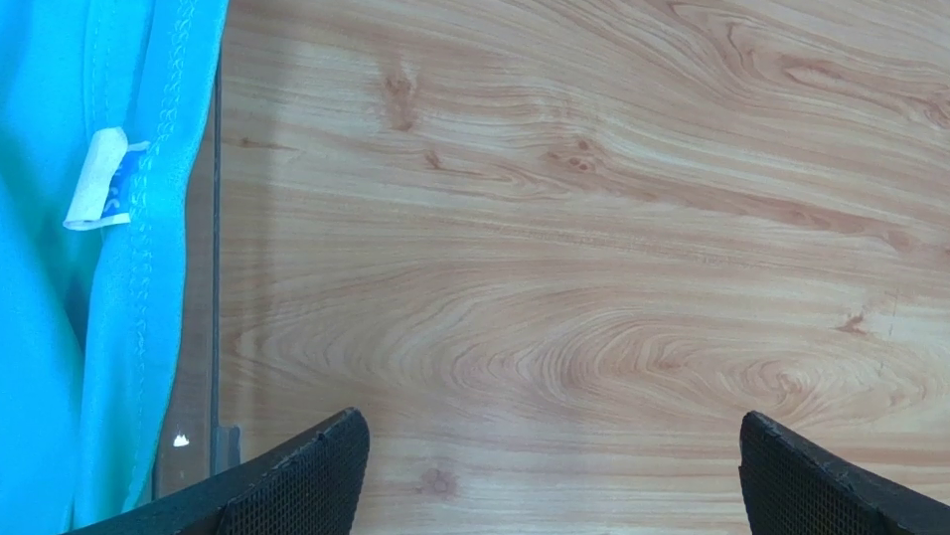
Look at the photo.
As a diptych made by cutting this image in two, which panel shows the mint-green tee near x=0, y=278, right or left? Left.
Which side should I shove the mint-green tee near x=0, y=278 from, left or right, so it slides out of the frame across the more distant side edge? Left.
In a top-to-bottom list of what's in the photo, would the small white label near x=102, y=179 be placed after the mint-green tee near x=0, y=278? No.
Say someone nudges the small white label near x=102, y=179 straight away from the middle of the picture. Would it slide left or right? Left.
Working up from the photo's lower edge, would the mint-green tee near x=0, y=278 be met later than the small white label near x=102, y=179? No.
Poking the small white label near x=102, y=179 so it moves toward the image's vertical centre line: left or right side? Left.
